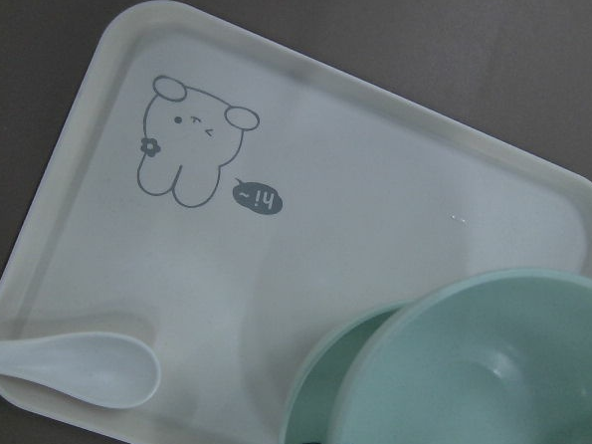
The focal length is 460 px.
Depth to the surface at (408, 280), please. [centimeters] Answer: 26.6 cm.
Depth to the surface at (305, 440), please. [centimeters] Answer: 20.1 cm.
Depth to the surface at (182, 55), please. [centimeters] Answer: 24.9 cm.
Depth to the surface at (365, 239), please. [centimeters] Answer: 26.2 cm.
Depth to the surface at (534, 162), please. [centimeters] Answer: 27.2 cm.
